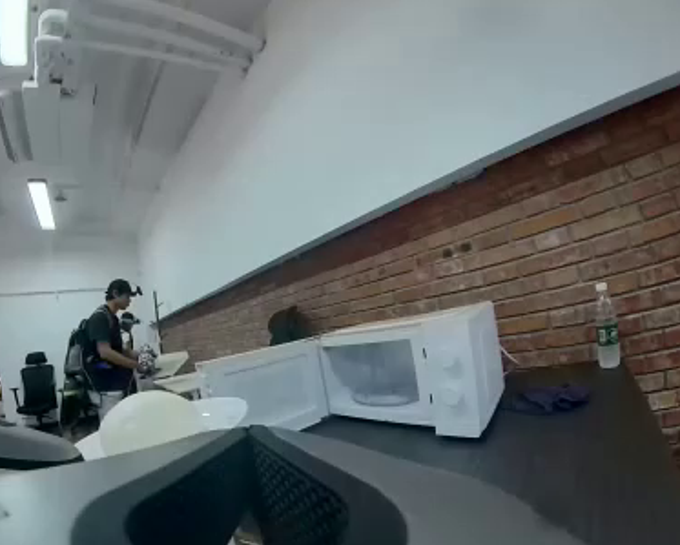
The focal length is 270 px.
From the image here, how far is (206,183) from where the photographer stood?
211.2cm

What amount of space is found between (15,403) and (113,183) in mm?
3609

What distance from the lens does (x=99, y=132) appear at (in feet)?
6.304

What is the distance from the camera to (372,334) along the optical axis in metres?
0.714

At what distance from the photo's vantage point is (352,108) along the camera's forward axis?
47.11 inches

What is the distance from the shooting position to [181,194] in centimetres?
249.0

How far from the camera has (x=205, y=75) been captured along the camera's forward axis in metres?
1.910

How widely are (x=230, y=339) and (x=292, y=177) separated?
1.426m

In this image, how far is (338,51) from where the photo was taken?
3.981 ft

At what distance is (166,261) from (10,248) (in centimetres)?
292.2

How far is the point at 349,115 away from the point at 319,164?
10.60 inches

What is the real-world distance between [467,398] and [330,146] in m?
1.169

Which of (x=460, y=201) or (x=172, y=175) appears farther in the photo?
(x=172, y=175)

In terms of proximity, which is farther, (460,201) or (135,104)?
(135,104)

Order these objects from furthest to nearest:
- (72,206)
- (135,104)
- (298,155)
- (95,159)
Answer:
(72,206) > (95,159) > (135,104) > (298,155)

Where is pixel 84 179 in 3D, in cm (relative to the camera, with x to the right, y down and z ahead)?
(-303.7, -126.1, 236.6)

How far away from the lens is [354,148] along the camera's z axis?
3.962 feet

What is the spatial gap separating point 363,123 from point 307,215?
51.4 cm

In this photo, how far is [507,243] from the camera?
96.4cm

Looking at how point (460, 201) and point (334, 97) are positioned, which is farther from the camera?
point (334, 97)

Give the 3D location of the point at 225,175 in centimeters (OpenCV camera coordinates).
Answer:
(-83.8, -75.9, 191.8)

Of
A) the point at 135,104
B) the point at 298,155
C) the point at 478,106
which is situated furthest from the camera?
the point at 135,104

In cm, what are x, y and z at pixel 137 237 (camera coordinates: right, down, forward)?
(-335.7, -65.8, 379.7)
